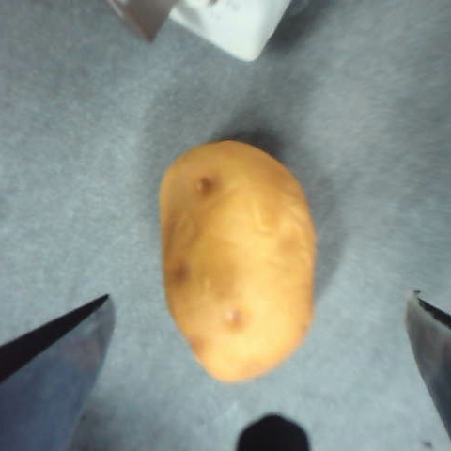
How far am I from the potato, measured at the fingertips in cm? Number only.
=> 2.8
